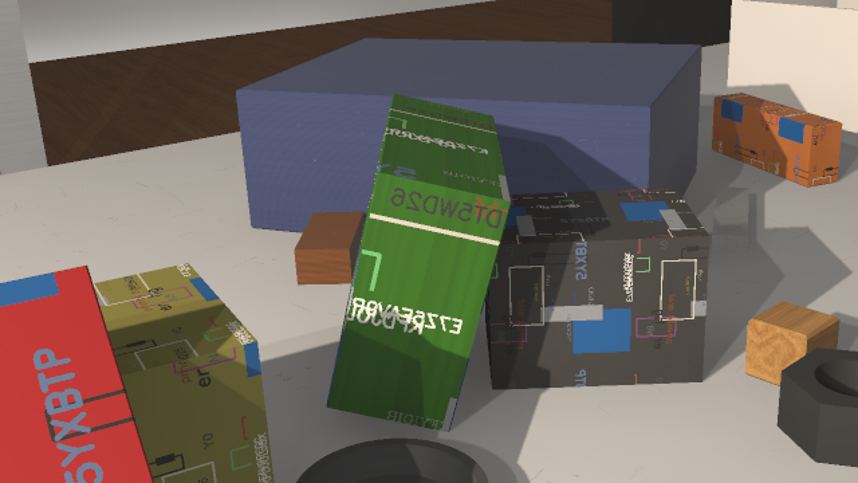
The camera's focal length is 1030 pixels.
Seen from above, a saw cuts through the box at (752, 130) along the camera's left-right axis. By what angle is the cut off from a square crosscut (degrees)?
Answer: 20°
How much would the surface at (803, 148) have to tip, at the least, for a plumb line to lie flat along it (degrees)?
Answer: 1°
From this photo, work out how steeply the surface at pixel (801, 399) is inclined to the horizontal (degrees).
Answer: 89°
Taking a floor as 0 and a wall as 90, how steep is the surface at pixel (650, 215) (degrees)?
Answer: 0°
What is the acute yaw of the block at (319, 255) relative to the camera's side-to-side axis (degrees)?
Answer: 86°
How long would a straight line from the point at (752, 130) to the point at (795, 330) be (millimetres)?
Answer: 273 mm
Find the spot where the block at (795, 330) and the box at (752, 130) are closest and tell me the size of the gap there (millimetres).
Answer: 208 mm
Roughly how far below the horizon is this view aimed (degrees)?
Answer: 20°
